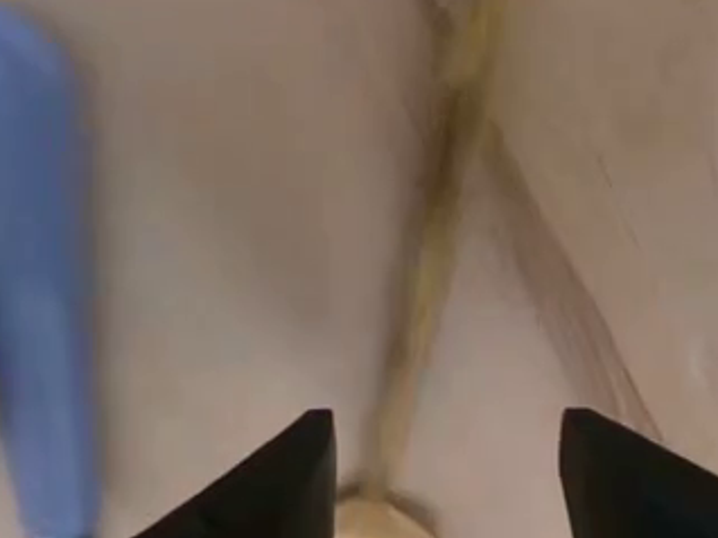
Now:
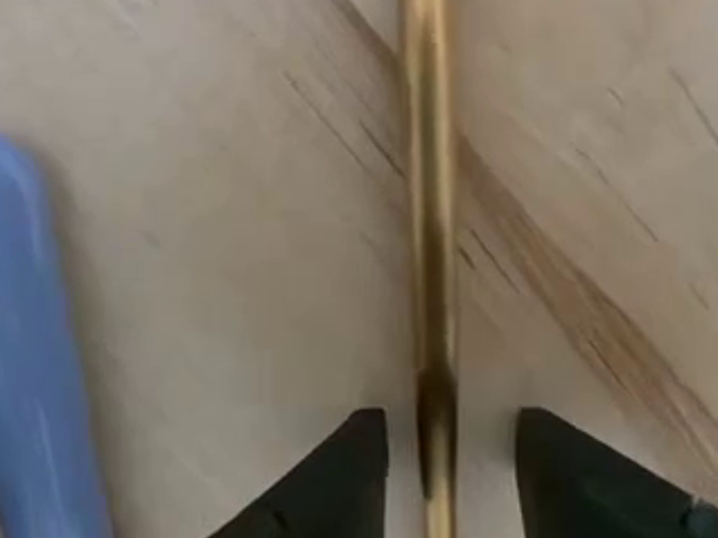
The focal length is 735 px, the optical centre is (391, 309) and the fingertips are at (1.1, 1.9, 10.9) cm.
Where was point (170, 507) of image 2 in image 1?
[153, 380]
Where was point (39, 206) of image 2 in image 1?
[65, 104]
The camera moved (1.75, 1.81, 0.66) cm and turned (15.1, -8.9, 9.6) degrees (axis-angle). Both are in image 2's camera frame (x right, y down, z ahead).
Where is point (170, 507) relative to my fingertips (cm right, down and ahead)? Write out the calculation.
Match in image 1: (153, 380)
Lens distortion: small
With the camera's turn undone = (153, 380) rotated by (-15.1, 8.9, -9.6) degrees = (294, 610)
Parallax in x = 294 - 170 = 124 px
Pixels from centre = 294 - 391 = -97 px
Depth = (focal length · move right - pixels from centre · move ahead) / parallax = (735 · 1.75 - (-97) · 0.66) / 124 = (1286.25 - (-64.02)) / 124 = 1350.27 / 124 = 10.9 cm
Right of the camera = (x - centre x) · depth / focal length = (170 - 391) · 10.9 / 735 = -3.3 cm
Down from the camera = (y - centre y) · depth / focal length = (507 - 309) · 10.9 / 735 = 2.9 cm
Offset = (right, down, depth) - fingertips = (-3.3, 2.9, 10.9) - (1.1, 1.9, 10.9) = (-4.4, 1.0, 0.0) cm
Between the fingers? maybe
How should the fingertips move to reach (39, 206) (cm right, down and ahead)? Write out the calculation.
Match in image 1: (65, 104)
Lens distortion: small
With the camera's turn undone = (65, 104) rotated by (-15.1, 8.9, -9.6) degrees = (189, 351)
Parallax in x = 189 - 39 = 150 px
Pixels from centre = 189 - 391 = -202 px
Depth = (focal length · move right - pixels from centre · move ahead) / parallax = (735 · 1.75 - (-202) · 0.66) / 150 = (1286.25 - (-133.32)) / 150 = 1419.57 / 150 = 9.5 cm
Right of the camera = (x - centre x) · depth / focal length = (39 - 391) · 9.5 / 735 = -4.5 cm
Down from the camera = (y - centre y) · depth / focal length = (206 - 309) · 9.5 / 735 = -1.3 cm
Offset = (right, down, depth) - fingertips = (-4.5, -1.3, 9.5) - (1.1, 1.9, 10.9) = (-5.6, -3.2, -1.4) cm
Between the fingers? no
